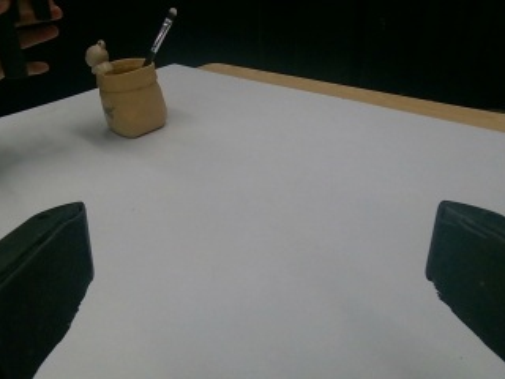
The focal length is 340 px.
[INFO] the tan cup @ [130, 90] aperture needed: 7 centimeters
